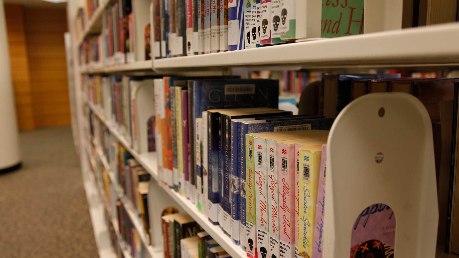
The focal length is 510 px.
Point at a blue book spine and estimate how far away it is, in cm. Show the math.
Location: (235, 186)
Endpoints: (234, 121), (236, 244)
Size in the image = sqrt((236 - 234)^2 + (244 - 121)^2) = 123 px
Physical size: about 18.9 cm
Distance = focal length * physical size / size in the image = 510 * 18.9 / 123 = 78.4 cm
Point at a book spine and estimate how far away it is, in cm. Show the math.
Location: (243, 184)
Endpoints: (240, 122), (244, 249)
Size in the image = sqrt((244 - 240)^2 + (249 - 122)^2) = 127 px
Physical size: about 19.0 cm
Distance = focal length * physical size / size in the image = 510 * 19.0 / 127 = 76.3 cm
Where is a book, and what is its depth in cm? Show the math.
Location: (185, 155)
Endpoints: (183, 90), (191, 201)
Size in the image = sqrt((191 - 183)^2 + (201 - 90)^2) = 111 px
Physical size: about 21.5 cm
Distance = focal length * physical size / size in the image = 510 * 21.5 / 111 = 98.8 cm
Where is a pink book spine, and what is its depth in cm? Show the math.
Location: (286, 199)
Endpoints: (284, 143), (286, 256)
Size in the image = sqrt((286 - 284)^2 + (256 - 143)^2) = 113 px
Physical size: about 14.8 cm
Distance = focal length * physical size / size in the image = 510 * 14.8 / 113 = 66.8 cm
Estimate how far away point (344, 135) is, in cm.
56.8
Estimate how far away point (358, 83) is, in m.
0.926
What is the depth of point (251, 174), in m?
0.723
